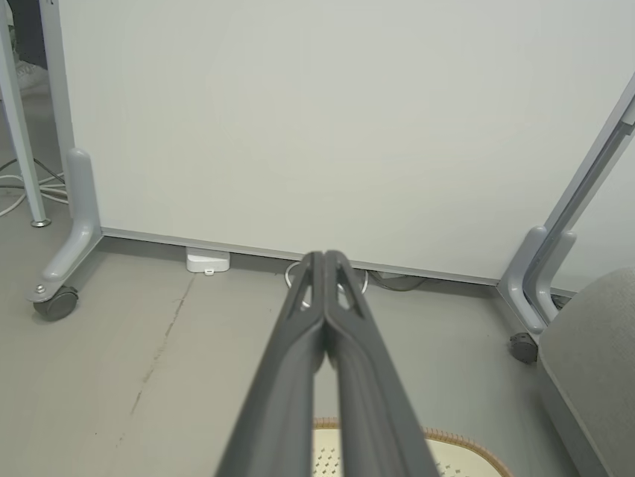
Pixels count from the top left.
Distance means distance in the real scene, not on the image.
d(the spot at pixel column 452, row 175, the spot at pixel column 270, row 202): 14.5 in
viewer distance to the spot at pixel column 474, row 271: 33.8 in
straight-line distance the spot at pixel column 112, row 8 to the spot at pixel column 52, row 400: 23.5 in
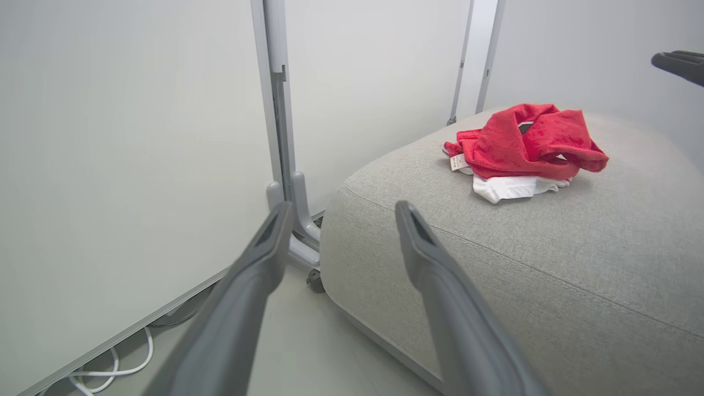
d(the spot at pixel column 286, row 180, the spot at pixel column 121, row 153): 14.0 in
viewer distance to the spot at pixel column 58, row 44: 12.5 in
straight-line distance the spot at pixel column 351, row 238 to the spot at pixel column 117, row 142: 15.3 in
